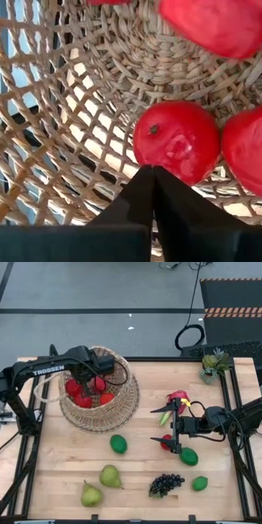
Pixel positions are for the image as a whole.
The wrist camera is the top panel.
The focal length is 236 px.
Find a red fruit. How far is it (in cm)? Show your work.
Location: (177, 140)
Endpoints: (137, 121), (218, 156)
Size in pixels = sqrt((218 - 137)^2 + (156 - 121)^2) = 88 px
True size: about 7.5 cm
Distance from the camera = focal length * true size / size in pixels = 236 * 7.5 / 88 = 20.1 cm
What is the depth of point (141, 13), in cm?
21.9
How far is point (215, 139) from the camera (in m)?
0.193
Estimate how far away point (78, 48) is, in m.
0.254
